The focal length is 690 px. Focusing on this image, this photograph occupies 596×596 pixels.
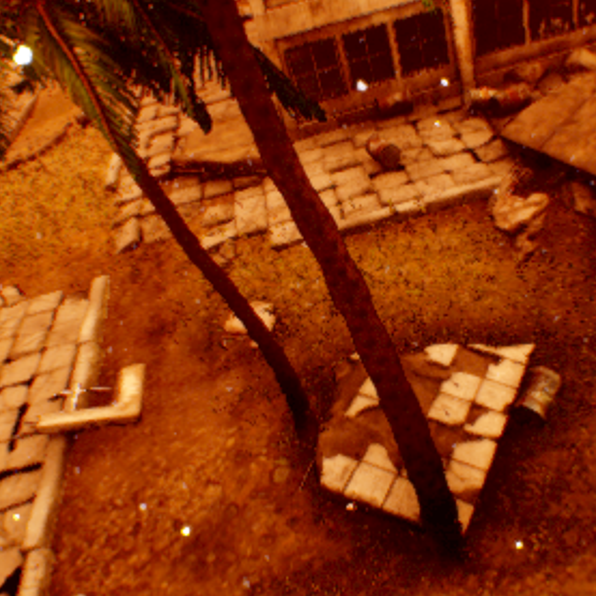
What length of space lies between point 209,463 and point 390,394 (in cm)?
485

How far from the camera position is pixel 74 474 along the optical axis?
481 inches

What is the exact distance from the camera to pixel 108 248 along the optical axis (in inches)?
702

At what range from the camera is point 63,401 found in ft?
45.3

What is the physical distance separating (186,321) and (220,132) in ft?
23.0

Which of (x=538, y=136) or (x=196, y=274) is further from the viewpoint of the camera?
(x=196, y=274)

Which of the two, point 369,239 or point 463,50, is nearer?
point 369,239

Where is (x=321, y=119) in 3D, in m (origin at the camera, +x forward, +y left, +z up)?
(7.74, -0.29, 2.03)

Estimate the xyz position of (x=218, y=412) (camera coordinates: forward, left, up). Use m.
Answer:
(12.40, 1.37, -1.99)

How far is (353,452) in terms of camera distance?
32.4ft

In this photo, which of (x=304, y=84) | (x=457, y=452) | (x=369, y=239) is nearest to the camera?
(x=457, y=452)

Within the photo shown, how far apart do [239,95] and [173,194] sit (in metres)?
12.7

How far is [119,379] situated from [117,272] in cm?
425

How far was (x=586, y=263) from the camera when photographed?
482 inches

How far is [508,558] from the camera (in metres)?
8.54

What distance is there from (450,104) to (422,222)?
560 centimetres

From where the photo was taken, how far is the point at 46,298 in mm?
17254

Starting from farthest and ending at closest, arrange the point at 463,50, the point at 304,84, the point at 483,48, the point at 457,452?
the point at 304,84
the point at 483,48
the point at 463,50
the point at 457,452

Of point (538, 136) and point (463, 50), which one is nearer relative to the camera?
point (538, 136)

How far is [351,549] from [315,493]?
3.65 ft

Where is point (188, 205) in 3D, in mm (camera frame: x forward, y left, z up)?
(17722, 2731, 2381)

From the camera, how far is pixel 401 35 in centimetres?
2296

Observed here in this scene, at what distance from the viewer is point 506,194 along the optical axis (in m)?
13.6
